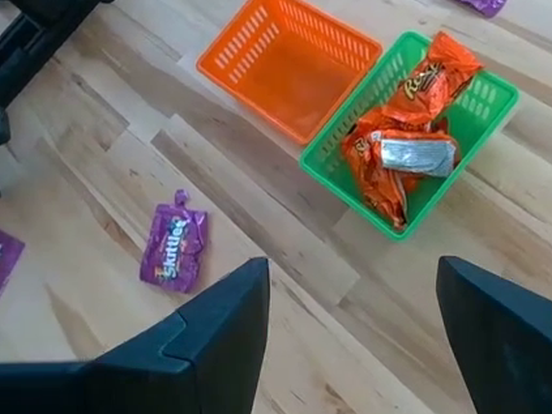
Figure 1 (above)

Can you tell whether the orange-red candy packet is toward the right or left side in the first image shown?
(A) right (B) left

A

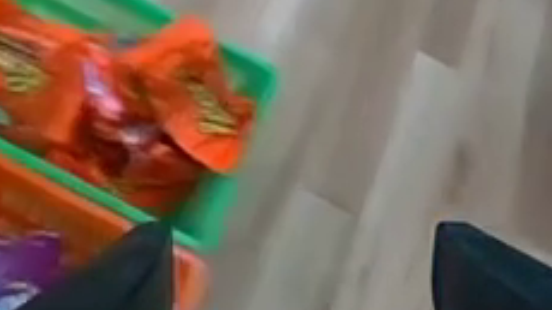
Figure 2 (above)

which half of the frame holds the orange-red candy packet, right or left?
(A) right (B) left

B

